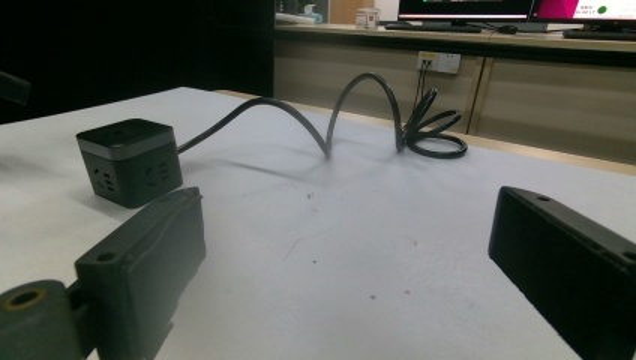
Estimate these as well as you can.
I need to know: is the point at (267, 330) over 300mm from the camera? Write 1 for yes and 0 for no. 0
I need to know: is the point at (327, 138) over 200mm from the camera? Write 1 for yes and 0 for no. 1
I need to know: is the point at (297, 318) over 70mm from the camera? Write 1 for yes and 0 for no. 1
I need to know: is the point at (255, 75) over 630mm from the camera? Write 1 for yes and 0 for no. 1
